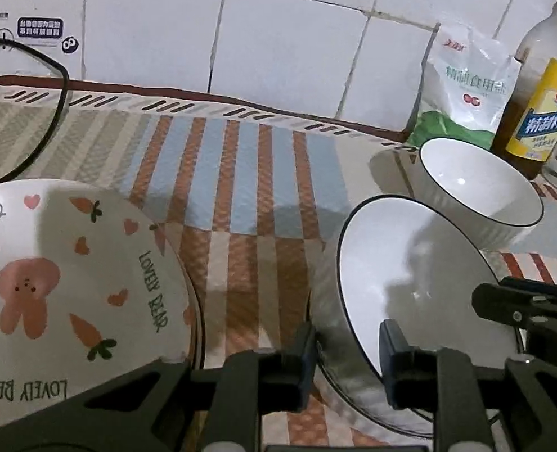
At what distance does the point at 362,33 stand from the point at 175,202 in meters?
0.267

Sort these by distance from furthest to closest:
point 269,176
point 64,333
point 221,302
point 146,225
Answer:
1. point 269,176
2. point 221,302
3. point 146,225
4. point 64,333

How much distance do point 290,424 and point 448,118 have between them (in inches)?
14.29

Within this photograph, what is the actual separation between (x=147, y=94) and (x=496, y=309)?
39.8cm

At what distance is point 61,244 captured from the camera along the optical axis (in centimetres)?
23.5

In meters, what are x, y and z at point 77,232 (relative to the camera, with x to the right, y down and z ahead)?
(-0.125, 0.003, 0.239)

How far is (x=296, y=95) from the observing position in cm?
46.2

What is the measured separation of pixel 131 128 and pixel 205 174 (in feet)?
0.343

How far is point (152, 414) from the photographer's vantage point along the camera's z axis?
2.82 inches

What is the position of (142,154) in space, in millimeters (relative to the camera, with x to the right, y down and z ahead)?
(-123, -63, 358)

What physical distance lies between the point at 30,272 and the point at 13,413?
8.7 cm

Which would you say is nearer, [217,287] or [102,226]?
[102,226]

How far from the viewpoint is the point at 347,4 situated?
38.9cm

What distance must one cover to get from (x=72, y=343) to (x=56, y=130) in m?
0.253

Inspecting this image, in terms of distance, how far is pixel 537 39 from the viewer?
1.258 ft

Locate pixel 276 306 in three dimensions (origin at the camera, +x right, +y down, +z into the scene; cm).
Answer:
(-0.2, 5.1, 26.4)

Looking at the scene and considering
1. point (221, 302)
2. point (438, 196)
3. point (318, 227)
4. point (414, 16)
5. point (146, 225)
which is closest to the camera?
point (146, 225)

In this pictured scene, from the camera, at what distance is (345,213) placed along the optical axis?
0.345 metres

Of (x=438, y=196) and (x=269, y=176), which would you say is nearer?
(x=438, y=196)

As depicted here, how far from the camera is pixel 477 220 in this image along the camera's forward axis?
280 mm

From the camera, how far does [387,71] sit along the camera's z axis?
44.1cm

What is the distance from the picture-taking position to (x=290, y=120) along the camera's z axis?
442mm

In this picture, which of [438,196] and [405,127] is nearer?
[438,196]
